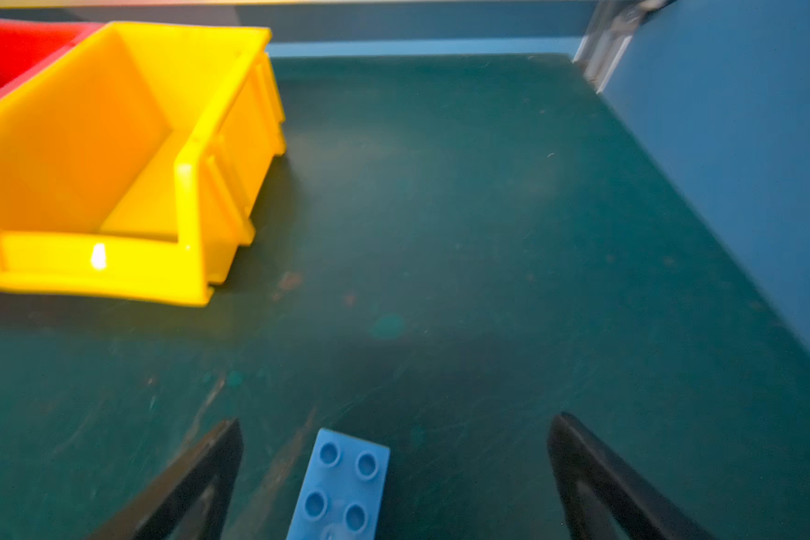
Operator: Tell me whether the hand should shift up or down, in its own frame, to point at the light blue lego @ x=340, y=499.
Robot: down
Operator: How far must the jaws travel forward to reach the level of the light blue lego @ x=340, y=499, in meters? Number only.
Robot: 0.010
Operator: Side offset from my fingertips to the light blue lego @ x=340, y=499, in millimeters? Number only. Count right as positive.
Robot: -16
